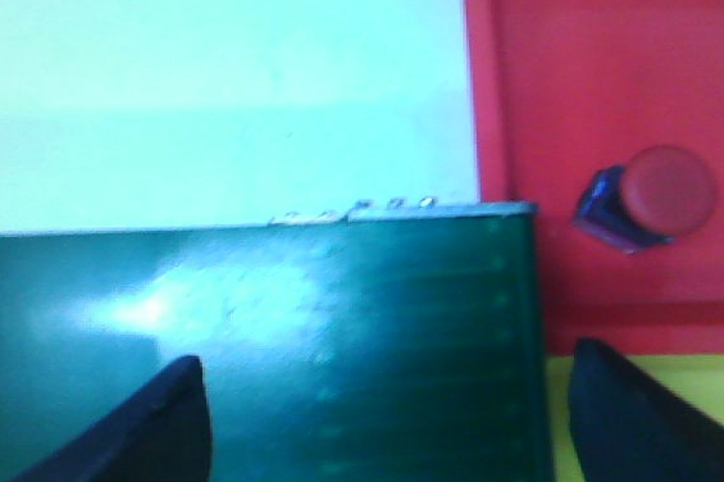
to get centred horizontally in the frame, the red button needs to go left.
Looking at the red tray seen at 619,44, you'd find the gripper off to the left in this shot.
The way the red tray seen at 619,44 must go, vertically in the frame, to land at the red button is down.
